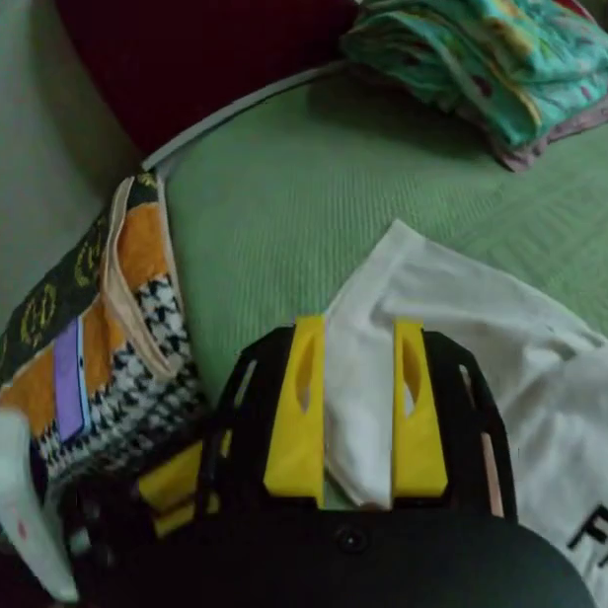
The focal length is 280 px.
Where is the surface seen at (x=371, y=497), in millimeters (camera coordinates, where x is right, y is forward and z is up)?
(40, 153, -130)

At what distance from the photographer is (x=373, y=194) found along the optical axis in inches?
10.45

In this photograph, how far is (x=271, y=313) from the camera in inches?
9.48

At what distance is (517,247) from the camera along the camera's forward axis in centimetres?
19.3

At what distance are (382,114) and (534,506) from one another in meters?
0.459

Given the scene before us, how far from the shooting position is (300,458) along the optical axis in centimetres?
6.4

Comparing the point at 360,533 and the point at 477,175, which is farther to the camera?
the point at 477,175

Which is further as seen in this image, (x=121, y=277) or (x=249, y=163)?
(x=249, y=163)

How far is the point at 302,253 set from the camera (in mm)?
257

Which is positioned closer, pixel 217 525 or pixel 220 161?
pixel 217 525

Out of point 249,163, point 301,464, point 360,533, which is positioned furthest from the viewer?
point 249,163

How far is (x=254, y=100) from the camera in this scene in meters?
0.397

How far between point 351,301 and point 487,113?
0.258 m

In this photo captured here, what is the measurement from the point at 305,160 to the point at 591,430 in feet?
1.269

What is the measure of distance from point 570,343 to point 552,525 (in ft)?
0.430

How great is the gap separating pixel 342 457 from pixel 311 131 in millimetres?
383

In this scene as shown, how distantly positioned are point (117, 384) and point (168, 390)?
0.060 meters

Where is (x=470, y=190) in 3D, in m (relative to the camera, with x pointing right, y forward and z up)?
(0.163, 0.236, 0.121)

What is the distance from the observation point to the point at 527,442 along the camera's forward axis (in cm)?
12.8

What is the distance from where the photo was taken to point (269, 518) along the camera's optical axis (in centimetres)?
4.6

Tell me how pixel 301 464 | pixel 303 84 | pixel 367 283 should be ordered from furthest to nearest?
pixel 303 84, pixel 367 283, pixel 301 464

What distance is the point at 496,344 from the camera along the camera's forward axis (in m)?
0.162

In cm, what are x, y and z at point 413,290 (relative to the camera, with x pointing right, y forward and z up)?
(8.7, 21.0, 1.2)
